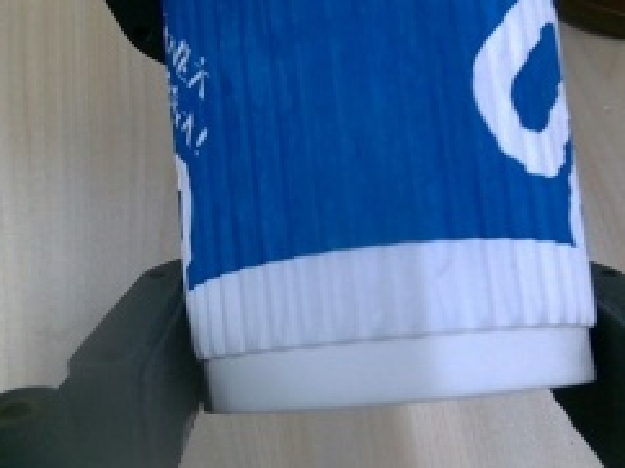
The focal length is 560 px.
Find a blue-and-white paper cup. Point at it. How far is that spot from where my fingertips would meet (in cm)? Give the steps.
Where the fingertips would meet: pixel (368, 293), depth ≈ 11.2 cm
Blue-and-white paper cup: pixel (388, 280), depth ≈ 6.4 cm
Ahead = object depth - fingertip depth = 6.4 - 11.2 = -4.8 cm
Right of the fingertips ≈ -0.2 cm
Down from the fingertips ≈ -0.4 cm
Total distance = sqrt(ahead^2 + right^2 + down^2) = sqrt((-4.8)^2 + (-0.2)^2 + (-0.4)^2) = 4.8 cm
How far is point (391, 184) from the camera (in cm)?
6.4
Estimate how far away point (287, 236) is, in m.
0.066
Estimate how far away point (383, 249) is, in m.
0.064
